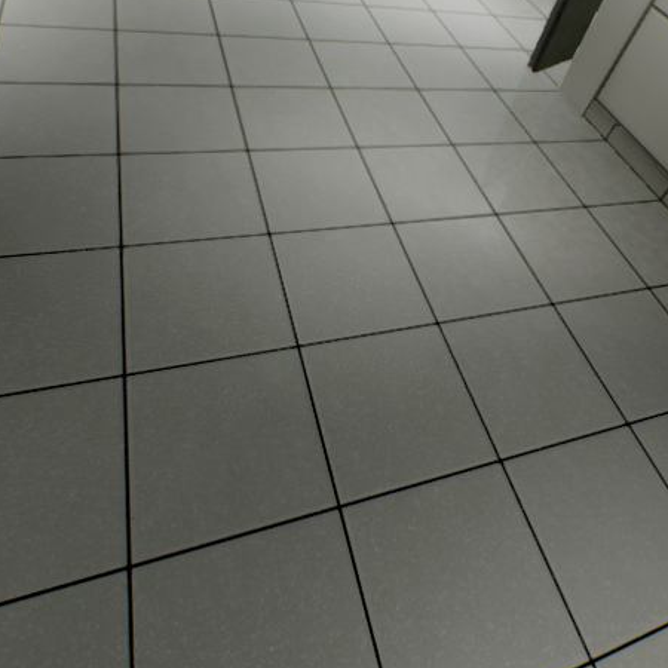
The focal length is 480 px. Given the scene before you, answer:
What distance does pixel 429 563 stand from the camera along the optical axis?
48.8 inches

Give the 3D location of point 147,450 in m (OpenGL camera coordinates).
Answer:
(-0.48, -0.30, -1.31)

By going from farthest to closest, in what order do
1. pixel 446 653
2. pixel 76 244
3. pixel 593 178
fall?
pixel 593 178, pixel 76 244, pixel 446 653

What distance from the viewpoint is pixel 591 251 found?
197cm

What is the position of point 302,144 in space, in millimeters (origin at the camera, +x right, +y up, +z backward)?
(-138, 859, -2110)

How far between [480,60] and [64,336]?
280 centimetres

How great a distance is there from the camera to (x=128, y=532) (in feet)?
3.96

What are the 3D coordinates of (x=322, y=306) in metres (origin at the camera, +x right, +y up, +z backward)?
(-0.03, 0.10, -1.64)

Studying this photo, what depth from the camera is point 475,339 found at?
5.38ft

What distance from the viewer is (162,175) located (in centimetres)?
188

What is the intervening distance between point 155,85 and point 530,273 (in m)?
1.89

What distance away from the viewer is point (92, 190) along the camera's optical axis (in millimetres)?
1793

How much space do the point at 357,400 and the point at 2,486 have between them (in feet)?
2.96

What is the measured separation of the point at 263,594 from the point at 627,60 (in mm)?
2906

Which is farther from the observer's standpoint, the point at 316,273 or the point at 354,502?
the point at 316,273

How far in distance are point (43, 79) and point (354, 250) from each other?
1589 mm

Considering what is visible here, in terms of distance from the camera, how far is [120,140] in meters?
1.96

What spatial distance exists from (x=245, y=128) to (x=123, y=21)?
1.06 metres

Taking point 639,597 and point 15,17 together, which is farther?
point 15,17

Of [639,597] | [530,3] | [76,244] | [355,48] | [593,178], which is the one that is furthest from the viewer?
[530,3]

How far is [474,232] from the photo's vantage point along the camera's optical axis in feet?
6.37

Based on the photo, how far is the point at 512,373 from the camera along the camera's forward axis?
1.58 m
